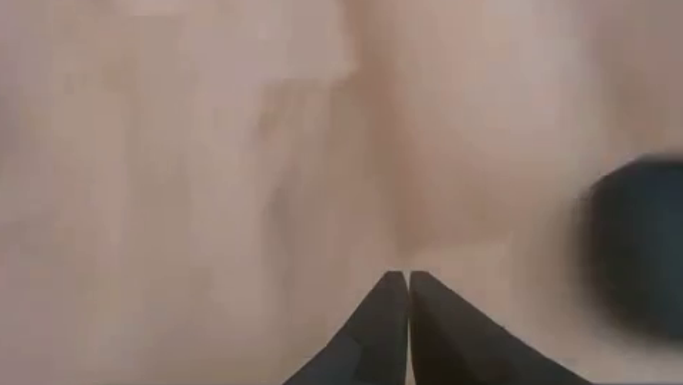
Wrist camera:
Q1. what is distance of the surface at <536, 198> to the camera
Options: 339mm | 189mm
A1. 189mm

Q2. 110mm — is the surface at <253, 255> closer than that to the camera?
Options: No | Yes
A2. No

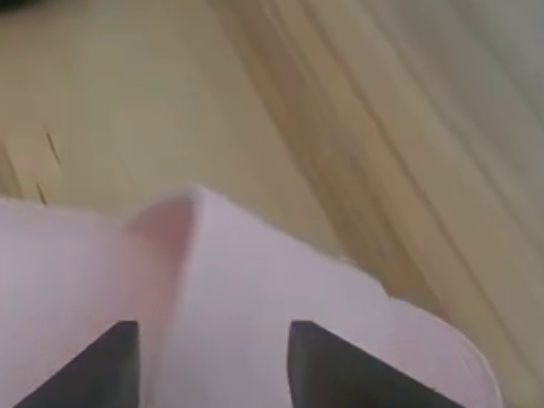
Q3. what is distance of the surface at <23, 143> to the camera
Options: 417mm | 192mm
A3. 192mm

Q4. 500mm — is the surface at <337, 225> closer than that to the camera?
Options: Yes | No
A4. Yes

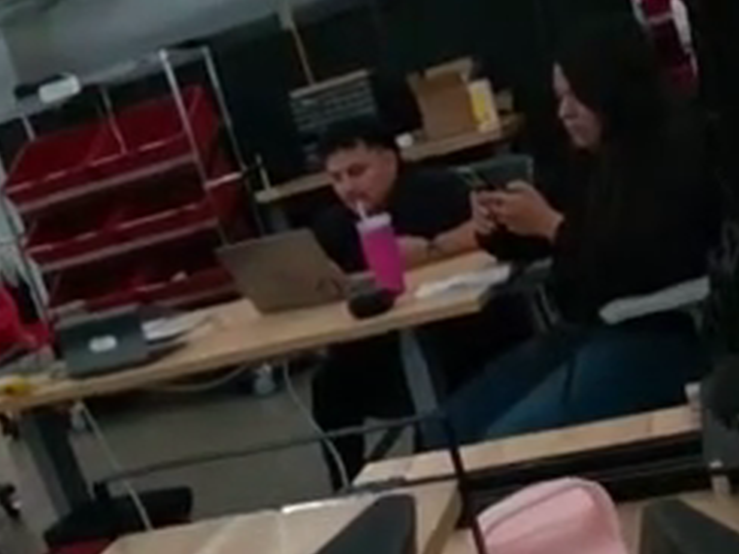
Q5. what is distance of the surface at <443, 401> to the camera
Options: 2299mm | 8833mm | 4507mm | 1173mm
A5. 2299mm

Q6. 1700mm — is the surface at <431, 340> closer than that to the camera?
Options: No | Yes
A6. No

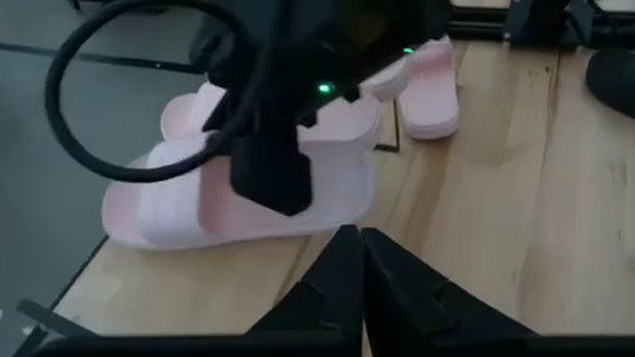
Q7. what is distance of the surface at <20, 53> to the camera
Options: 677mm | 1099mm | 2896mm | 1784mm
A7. 2896mm

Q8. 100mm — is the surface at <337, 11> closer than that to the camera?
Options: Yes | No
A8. No

